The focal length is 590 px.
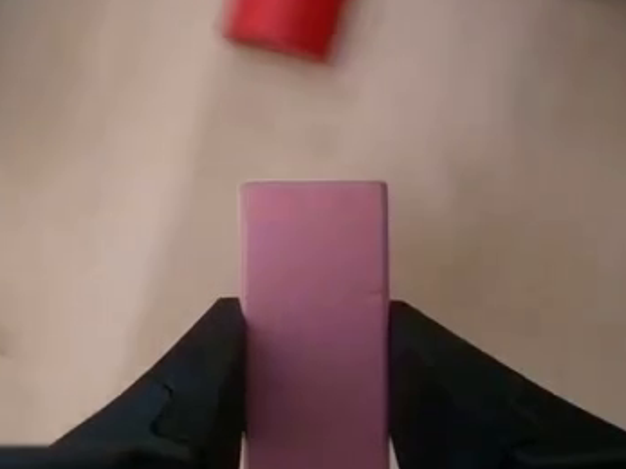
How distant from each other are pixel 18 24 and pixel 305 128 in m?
0.112

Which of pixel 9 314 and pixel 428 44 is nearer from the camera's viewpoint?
pixel 428 44

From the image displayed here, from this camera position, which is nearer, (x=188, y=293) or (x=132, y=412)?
(x=132, y=412)

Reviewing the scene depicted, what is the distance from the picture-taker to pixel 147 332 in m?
0.198

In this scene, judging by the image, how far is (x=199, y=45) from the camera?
19.2 cm

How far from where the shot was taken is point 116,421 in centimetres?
6.3

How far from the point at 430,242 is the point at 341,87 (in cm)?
5.6

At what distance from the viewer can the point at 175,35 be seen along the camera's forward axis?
0.634 feet

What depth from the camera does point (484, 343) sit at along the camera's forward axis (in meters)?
0.183

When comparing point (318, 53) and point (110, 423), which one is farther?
point (318, 53)

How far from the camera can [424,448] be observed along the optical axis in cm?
8.2

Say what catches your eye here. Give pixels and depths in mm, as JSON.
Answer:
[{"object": "long pink block", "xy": [316, 338], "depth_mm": 92}, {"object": "light wooden table", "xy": [612, 229], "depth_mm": 178}]

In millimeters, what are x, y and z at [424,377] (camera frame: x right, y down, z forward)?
(15, 19, 81)

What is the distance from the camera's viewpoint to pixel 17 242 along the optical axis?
8.01 inches

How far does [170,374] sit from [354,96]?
0.431 feet

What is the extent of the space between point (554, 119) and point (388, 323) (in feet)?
0.368

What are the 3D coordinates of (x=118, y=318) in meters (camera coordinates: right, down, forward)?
(-0.068, 0.029, 0.199)

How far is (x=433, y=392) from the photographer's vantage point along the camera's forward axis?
0.078 m
